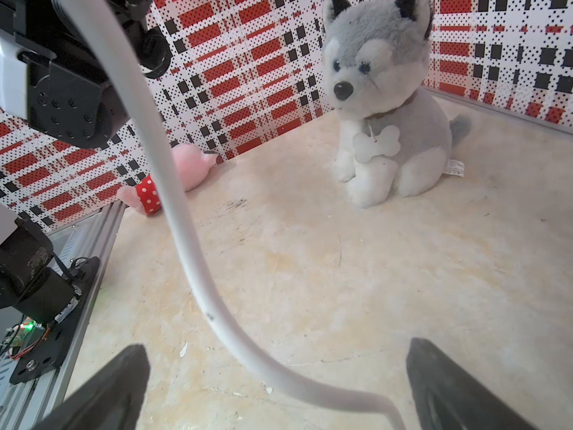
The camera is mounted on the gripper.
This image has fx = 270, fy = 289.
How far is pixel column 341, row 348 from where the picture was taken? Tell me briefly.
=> Maybe 26.8 centimetres.
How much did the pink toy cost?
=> I can't tell its price from a photo.
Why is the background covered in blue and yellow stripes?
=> It isn't; it's red, black and white plaid.
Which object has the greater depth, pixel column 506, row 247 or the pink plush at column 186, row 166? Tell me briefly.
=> Looks like the pink plush at column 186, row 166.
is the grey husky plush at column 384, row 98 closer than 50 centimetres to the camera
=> Yep.
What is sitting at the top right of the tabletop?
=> A stuffed husky dog.
